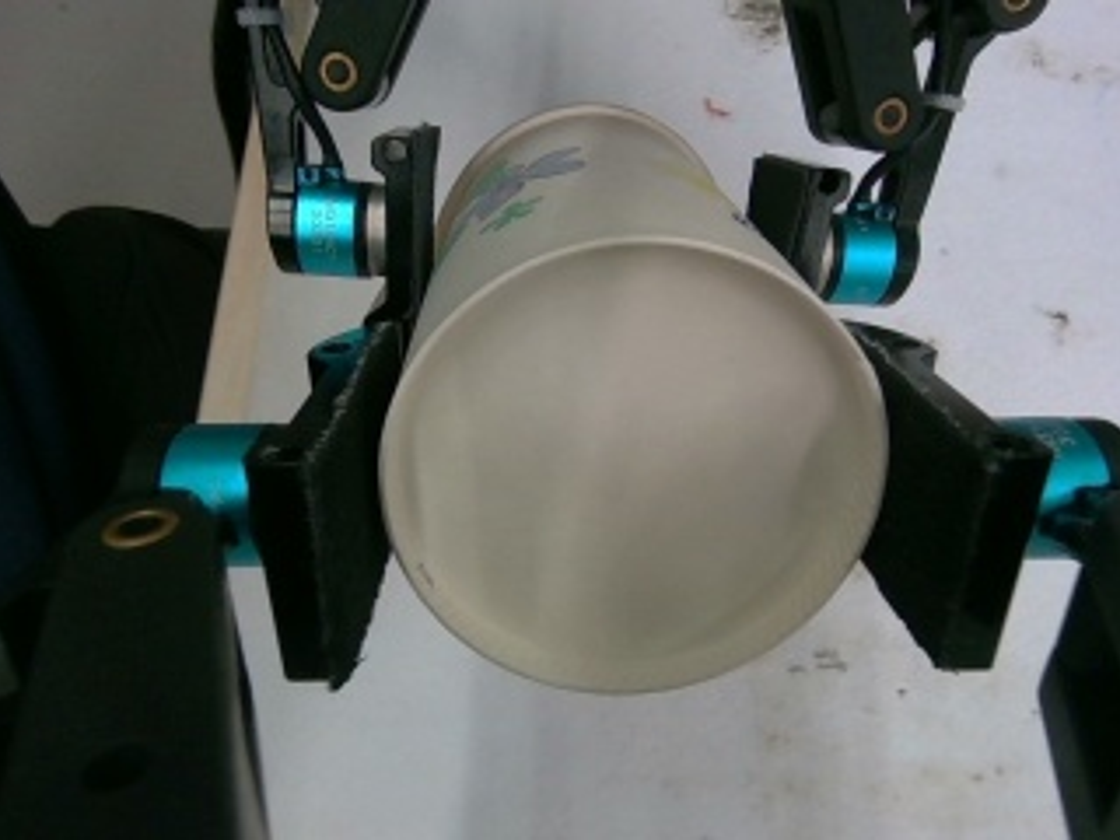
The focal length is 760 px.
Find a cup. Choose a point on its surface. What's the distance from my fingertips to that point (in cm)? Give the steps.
Where the fingertips would meet: at (612, 463), depth ≈ 11.2 cm
Cup: at (631, 463), depth ≈ 8.1 cm
Ahead = object depth - fingertip depth = 8.1 - 11.2 = -3.1 cm
Right of the fingertips ≈ 0.0 cm
Down from the fingertips ≈ -0.2 cm
Distance = √(ahead² + right² + down²) = √((-3.1)² + 0.0² + (-0.2)²) = 3.1 cm
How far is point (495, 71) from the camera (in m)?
0.270
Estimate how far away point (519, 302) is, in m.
0.075
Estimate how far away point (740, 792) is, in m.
0.191
